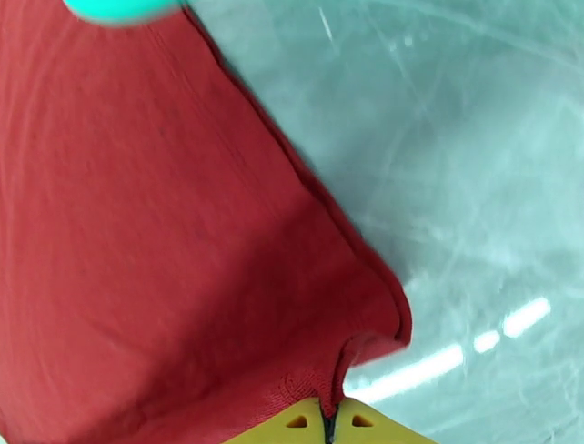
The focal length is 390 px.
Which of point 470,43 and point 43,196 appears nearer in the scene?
point 470,43

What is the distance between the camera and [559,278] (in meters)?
0.137

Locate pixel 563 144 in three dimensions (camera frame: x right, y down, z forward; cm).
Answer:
(11.1, -3.3, 12.6)

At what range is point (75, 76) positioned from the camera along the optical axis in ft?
0.630

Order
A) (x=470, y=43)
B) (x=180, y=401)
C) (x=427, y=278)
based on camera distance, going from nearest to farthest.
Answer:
(x=470, y=43) < (x=427, y=278) < (x=180, y=401)

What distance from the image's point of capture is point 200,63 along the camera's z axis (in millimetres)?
166

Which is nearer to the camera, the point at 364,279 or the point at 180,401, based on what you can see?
the point at 364,279

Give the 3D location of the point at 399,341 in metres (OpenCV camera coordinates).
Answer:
(0.048, 0.055, 0.164)

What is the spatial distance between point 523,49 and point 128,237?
8.43 inches

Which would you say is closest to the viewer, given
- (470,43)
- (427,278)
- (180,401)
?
(470,43)

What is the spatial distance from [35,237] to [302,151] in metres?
0.209

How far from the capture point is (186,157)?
0.177m

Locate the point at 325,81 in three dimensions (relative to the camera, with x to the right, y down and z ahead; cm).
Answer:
(1.3, -5.8, 15.2)

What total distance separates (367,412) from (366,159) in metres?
0.103

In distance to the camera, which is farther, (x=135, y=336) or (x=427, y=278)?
(x=135, y=336)

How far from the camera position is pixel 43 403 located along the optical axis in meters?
0.286

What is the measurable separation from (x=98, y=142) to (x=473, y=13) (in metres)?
0.200

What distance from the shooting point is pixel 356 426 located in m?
0.075

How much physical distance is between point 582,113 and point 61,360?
14.70 inches

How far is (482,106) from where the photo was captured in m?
0.135

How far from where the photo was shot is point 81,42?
187 mm

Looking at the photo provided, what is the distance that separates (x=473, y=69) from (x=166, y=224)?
0.522 feet

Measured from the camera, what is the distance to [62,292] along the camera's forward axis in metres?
0.229
